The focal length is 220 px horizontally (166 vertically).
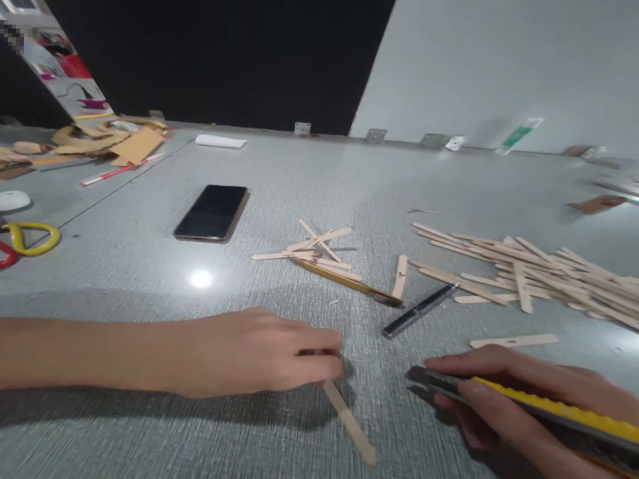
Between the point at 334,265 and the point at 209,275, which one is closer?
the point at 209,275

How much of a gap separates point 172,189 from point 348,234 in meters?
0.334

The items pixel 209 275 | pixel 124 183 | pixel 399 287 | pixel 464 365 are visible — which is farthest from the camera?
pixel 124 183

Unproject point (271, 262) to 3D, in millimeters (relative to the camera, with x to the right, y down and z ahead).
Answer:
(-64, 40, 273)

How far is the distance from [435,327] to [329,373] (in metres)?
0.152

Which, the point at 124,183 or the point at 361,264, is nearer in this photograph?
the point at 361,264

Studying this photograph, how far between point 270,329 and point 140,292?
0.177m

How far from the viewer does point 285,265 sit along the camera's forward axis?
0.273 meters

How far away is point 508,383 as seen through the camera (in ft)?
0.518

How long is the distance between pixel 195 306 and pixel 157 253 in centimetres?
11.3

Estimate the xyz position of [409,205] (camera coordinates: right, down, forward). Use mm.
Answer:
(155, -82, 429)

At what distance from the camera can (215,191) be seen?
1.158 feet

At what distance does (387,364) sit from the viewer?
0.215 m

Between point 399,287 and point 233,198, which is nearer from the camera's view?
point 399,287

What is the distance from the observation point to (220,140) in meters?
0.536

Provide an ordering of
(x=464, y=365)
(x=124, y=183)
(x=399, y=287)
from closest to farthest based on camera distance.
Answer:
(x=464, y=365)
(x=399, y=287)
(x=124, y=183)

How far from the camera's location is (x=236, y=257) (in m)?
0.268

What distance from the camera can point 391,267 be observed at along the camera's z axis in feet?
1.000

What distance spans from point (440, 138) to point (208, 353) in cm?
83.5

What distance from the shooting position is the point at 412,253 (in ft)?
1.092

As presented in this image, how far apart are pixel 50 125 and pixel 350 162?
2.761ft

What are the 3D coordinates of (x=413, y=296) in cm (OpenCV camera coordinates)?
(10.4, 8.7, 27.7)

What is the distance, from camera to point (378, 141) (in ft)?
2.220
